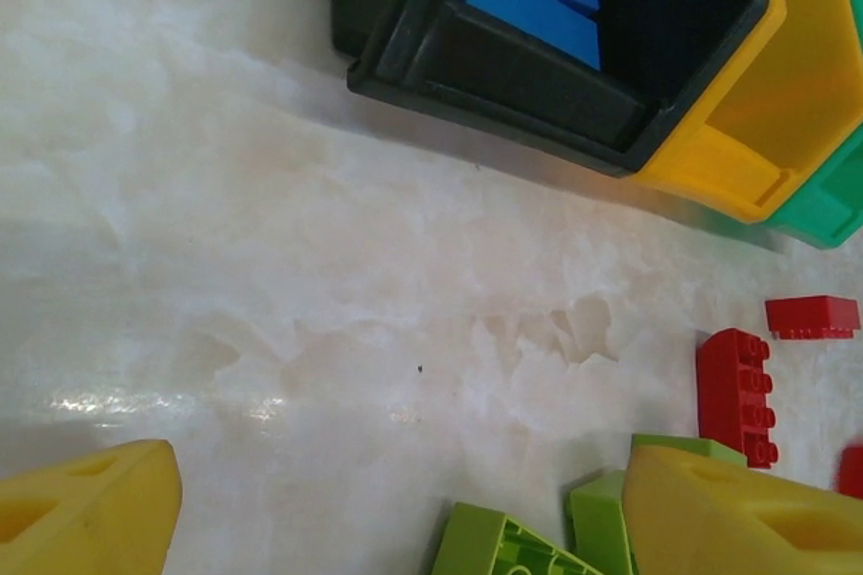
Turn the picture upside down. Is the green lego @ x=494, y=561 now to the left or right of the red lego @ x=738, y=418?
Right
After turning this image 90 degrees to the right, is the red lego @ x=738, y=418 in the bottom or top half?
Bottom
